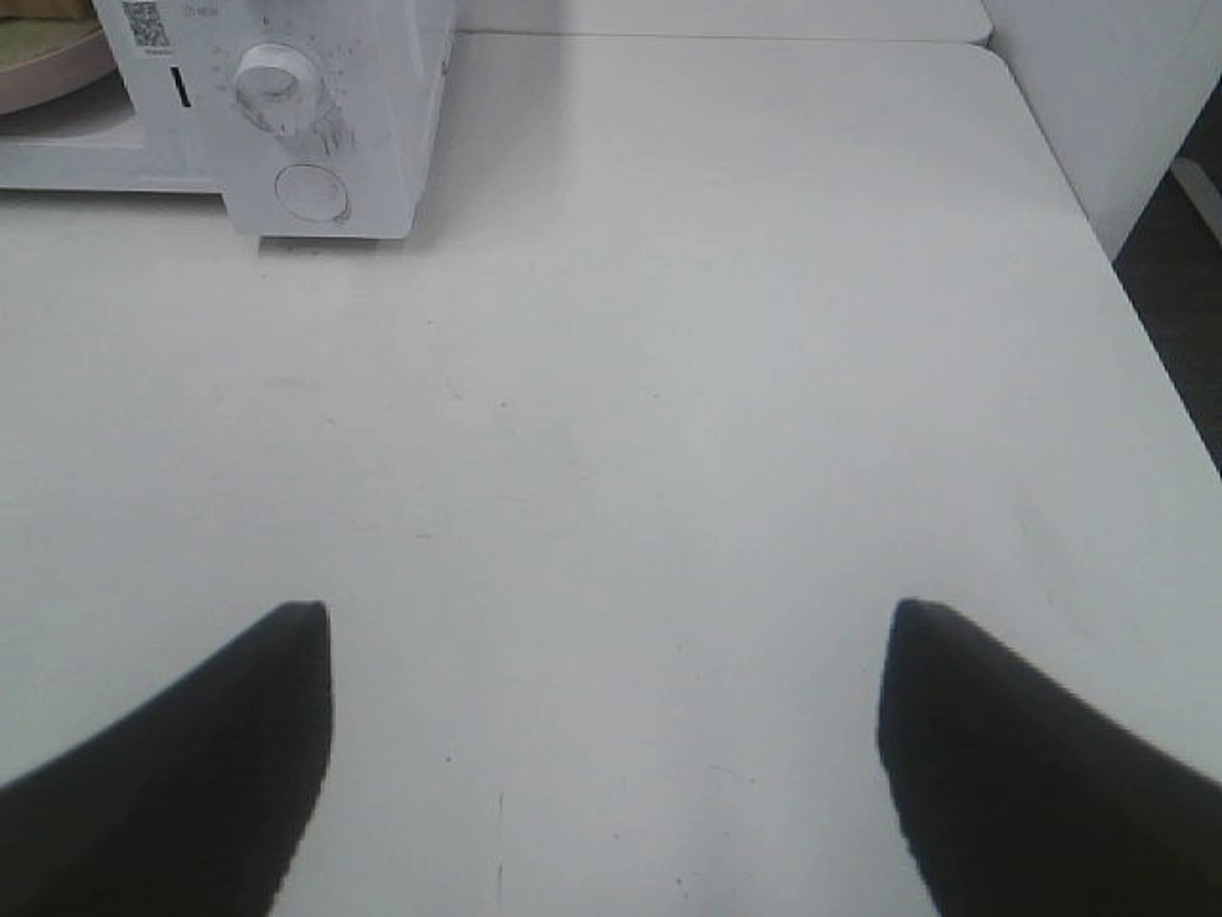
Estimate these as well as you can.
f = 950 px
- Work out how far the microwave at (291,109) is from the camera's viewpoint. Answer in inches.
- 17.0 inches
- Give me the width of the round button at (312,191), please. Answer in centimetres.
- 3.5 centimetres
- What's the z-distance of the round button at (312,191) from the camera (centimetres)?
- 48.6 centimetres
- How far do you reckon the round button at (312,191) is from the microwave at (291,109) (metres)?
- 0.060 metres
